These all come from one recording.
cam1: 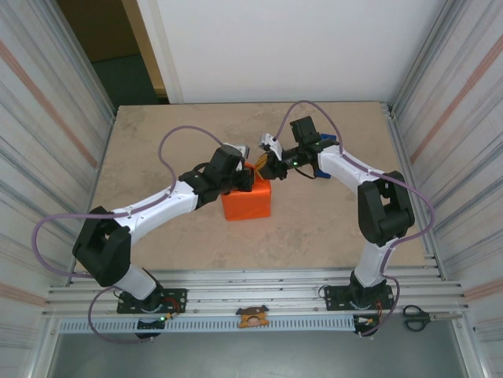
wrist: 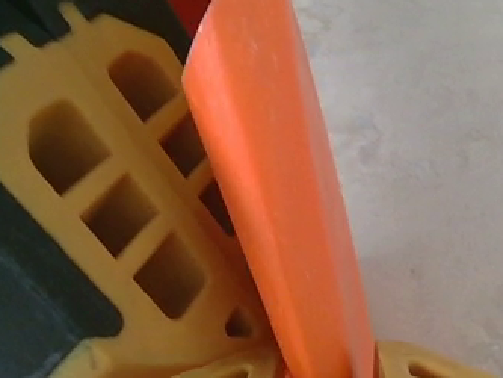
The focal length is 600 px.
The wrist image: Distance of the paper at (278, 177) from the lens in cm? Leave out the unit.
7.8

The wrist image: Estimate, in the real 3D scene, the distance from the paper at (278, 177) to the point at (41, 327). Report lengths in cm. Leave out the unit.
3.4

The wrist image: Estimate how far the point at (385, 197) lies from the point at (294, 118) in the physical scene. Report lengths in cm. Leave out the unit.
22.1

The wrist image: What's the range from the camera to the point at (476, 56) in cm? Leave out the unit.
31.8

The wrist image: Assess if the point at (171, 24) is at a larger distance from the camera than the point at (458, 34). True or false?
False.

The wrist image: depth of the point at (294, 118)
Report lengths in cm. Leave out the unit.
8.0

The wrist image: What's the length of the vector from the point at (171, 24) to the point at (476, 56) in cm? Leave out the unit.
26.2

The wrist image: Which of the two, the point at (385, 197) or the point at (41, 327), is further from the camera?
point at (385, 197)

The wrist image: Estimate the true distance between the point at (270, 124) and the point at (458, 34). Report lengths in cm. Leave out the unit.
29.2

